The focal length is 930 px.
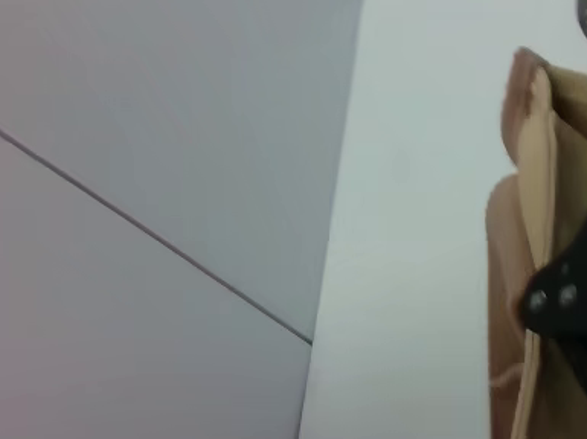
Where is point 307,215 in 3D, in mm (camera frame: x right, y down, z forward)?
(10, -3, 684)

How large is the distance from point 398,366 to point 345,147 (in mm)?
235

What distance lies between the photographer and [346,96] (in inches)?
30.51

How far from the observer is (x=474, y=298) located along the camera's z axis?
1.865 feet

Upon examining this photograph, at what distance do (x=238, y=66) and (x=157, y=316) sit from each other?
0.712 feet

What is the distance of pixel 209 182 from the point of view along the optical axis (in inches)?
24.22

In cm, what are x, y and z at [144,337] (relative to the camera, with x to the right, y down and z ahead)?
(-8.5, 6.8, 53.4)

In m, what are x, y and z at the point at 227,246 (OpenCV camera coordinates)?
(-0.043, 0.018, 0.610)

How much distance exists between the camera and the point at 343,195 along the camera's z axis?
724 mm

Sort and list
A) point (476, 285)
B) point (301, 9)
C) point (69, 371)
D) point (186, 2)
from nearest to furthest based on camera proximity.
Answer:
1. point (69, 371)
2. point (476, 285)
3. point (186, 2)
4. point (301, 9)

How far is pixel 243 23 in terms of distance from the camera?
69.6 cm

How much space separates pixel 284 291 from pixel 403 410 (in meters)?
0.126

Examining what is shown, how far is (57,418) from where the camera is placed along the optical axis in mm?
476

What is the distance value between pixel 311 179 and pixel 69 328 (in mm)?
258

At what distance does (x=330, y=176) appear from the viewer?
0.720 meters

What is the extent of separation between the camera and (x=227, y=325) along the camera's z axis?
1.928ft

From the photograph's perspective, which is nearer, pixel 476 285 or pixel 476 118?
pixel 476 285

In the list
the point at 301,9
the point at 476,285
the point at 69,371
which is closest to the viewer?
the point at 69,371

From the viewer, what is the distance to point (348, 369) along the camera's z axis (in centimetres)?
61.4

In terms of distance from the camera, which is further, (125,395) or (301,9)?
(301,9)

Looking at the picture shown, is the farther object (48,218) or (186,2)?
(186,2)

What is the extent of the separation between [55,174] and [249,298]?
0.510ft

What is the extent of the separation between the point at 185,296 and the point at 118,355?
0.066m
